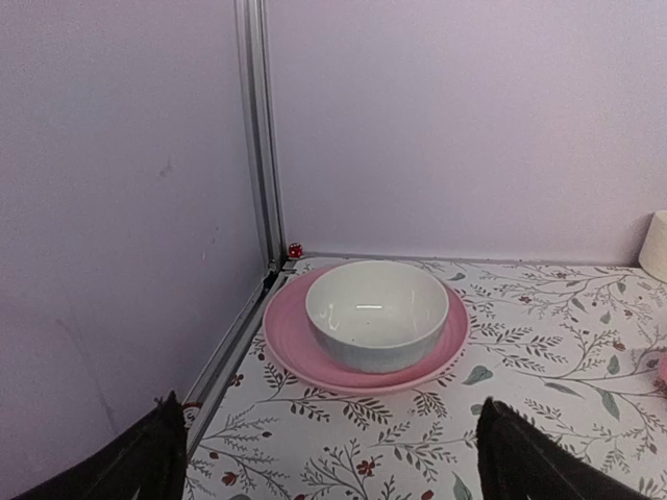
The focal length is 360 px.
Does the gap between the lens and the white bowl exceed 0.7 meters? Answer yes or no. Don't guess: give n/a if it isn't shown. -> no
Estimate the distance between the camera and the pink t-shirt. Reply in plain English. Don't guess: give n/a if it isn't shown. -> n/a
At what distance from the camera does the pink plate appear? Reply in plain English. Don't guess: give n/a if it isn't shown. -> The depth at the pink plate is 0.311 meters.
